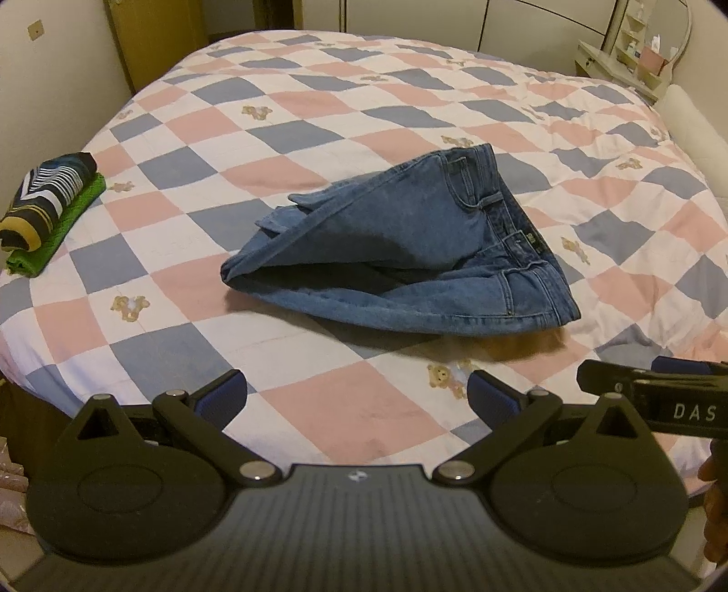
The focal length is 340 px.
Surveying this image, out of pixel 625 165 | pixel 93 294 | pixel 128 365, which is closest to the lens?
pixel 128 365

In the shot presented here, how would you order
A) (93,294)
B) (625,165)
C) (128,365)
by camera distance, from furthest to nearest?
1. (625,165)
2. (93,294)
3. (128,365)

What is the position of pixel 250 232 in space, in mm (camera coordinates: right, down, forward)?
(-176, -102, 533)

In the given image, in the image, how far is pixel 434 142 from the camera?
678 mm

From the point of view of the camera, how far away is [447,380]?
414 millimetres

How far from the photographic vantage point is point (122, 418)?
0.229 feet

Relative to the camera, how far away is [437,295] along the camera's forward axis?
41.6 cm

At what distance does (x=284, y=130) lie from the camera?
0.683 meters

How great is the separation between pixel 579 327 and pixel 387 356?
31.7 cm

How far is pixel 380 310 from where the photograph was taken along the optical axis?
16.07 inches

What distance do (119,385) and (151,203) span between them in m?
0.375

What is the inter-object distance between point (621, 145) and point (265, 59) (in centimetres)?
111.4

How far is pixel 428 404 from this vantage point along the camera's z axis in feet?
1.308

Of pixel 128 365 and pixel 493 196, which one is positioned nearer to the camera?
pixel 128 365

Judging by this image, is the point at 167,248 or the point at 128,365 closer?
the point at 128,365

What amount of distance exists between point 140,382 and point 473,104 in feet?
3.181

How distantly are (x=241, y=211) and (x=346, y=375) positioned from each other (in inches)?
13.64

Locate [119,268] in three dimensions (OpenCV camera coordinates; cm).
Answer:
(-40.7, -4.5, 47.9)

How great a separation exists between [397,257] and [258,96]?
0.612 m

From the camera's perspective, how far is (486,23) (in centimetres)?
143.4

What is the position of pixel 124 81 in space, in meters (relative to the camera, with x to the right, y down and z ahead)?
(-1.396, -1.279, 1.377)

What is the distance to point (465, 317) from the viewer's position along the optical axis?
0.395 metres

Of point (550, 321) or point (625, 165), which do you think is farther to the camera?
point (625, 165)
